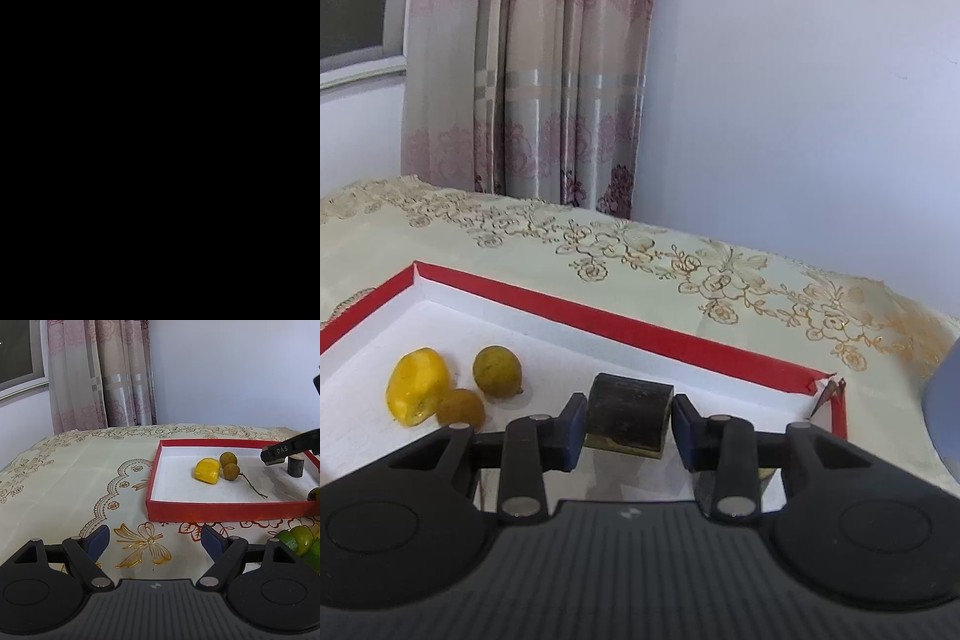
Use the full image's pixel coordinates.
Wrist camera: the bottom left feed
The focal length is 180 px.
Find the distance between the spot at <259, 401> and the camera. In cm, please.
90.7 centimeters
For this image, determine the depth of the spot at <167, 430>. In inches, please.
19.5 inches
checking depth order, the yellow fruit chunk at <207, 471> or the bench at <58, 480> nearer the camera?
the yellow fruit chunk
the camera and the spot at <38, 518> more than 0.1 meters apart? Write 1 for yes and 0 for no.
1
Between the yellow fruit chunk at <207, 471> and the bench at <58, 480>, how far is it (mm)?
276 millimeters
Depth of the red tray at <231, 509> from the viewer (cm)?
19.7 centimeters
